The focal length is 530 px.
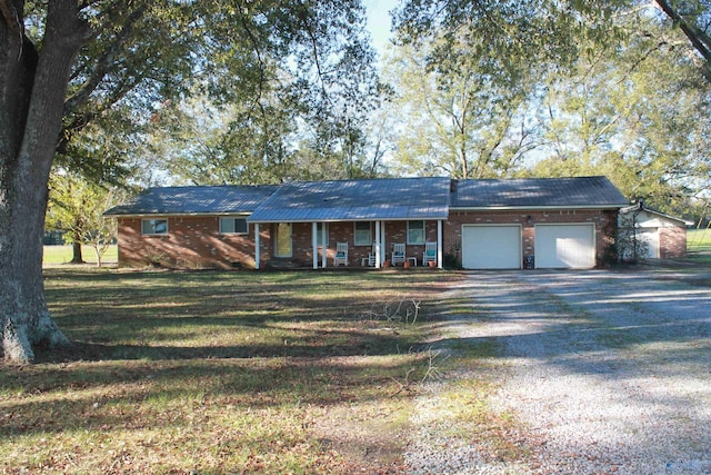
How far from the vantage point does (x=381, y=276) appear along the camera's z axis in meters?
18.3

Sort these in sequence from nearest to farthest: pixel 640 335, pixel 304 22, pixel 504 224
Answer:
1. pixel 640 335
2. pixel 304 22
3. pixel 504 224

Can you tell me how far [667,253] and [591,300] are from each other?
20.5m

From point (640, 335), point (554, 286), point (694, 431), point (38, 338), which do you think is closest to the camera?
point (694, 431)

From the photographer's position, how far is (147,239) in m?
24.9

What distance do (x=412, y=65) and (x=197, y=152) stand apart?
1552 cm

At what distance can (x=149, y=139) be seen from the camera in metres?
20.8

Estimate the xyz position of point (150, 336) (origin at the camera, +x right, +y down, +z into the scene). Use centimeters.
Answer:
(-311, 150, 809)

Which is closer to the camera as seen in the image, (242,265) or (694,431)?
(694,431)

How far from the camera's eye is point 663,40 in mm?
15789

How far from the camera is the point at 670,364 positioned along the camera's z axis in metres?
5.87

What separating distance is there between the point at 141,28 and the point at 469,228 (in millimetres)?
16185

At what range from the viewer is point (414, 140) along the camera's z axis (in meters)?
36.6

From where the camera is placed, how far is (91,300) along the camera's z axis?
40.8 ft

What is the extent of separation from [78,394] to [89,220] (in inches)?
1011

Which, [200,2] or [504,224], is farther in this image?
[504,224]

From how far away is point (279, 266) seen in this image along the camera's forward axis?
2314cm

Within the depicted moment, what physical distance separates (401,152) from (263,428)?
111ft

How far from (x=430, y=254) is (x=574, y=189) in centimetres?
669

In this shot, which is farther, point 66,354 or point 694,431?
point 66,354

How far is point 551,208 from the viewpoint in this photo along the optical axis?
20859 mm

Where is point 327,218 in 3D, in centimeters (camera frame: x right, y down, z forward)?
(-113, -76, 2138)

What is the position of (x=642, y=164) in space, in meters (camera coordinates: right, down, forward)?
(17.01, -4.34, 31.61)
